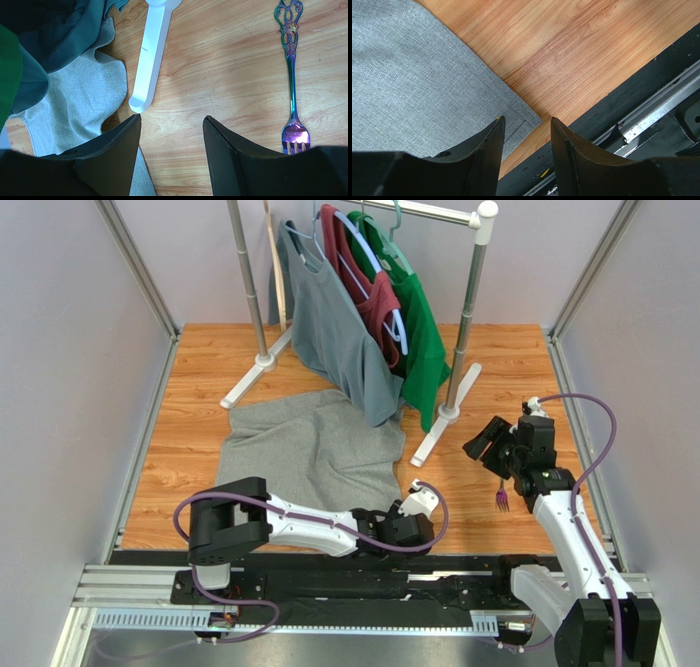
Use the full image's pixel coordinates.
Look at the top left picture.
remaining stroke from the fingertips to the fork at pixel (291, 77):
5.8 centimeters
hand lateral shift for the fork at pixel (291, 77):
13.3 centimeters right
